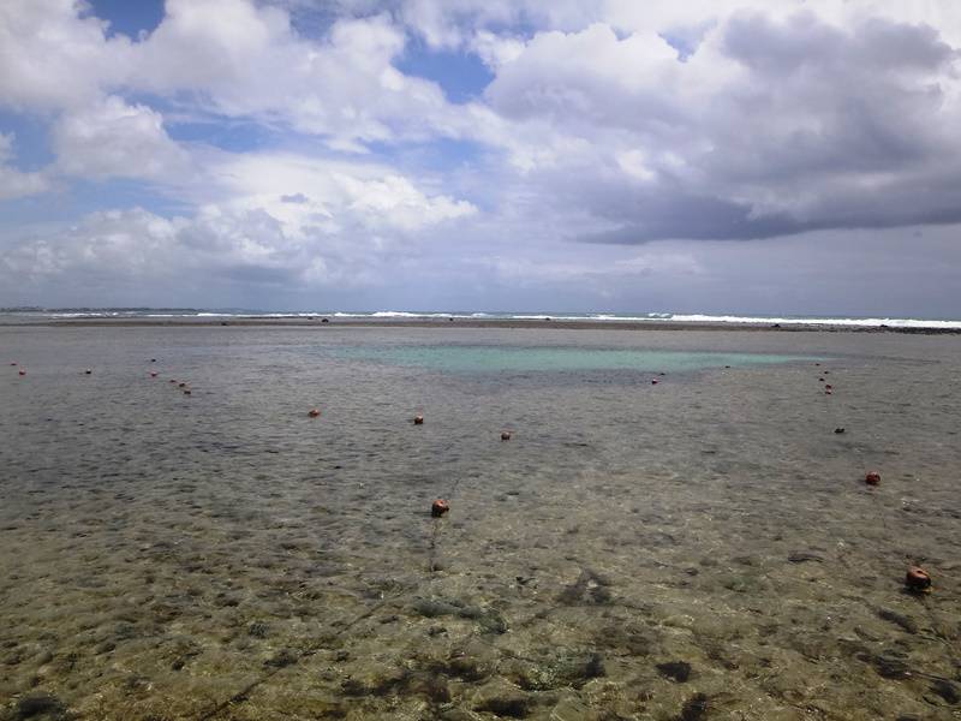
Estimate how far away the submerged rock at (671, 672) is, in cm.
585.9
